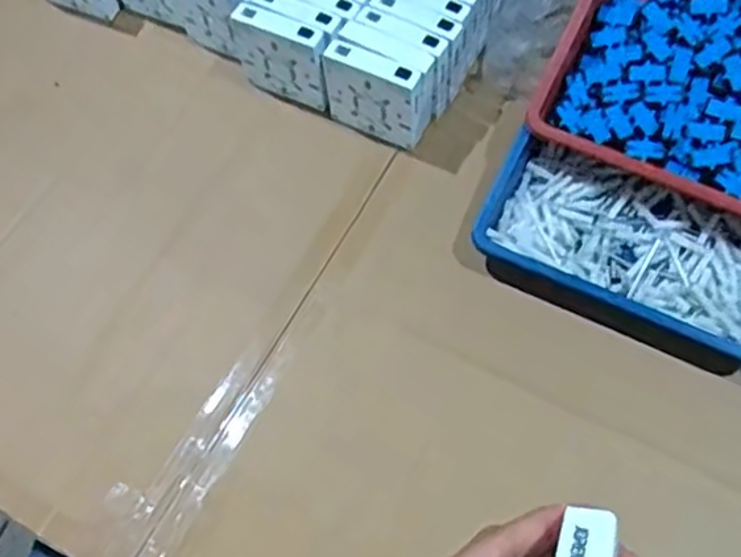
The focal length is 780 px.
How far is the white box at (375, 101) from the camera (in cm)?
66.8
